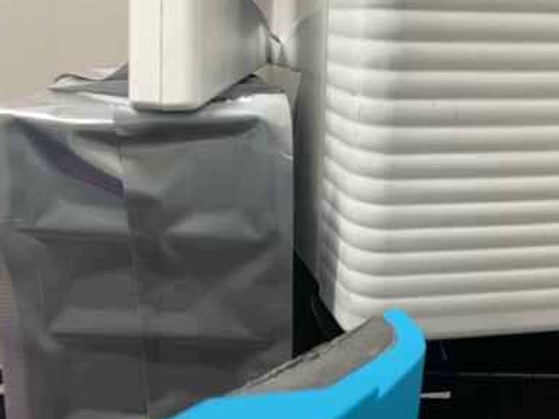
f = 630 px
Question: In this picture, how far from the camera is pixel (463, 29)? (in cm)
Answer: Approx. 17.4 cm.

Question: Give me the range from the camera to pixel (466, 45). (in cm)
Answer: Approx. 17.5 cm.

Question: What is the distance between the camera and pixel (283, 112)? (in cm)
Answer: Approx. 19.1 cm.

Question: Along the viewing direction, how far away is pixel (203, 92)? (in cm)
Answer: Approx. 18.7 cm.

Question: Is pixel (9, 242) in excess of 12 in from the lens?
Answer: No.

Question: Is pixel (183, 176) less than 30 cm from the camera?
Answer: Yes.

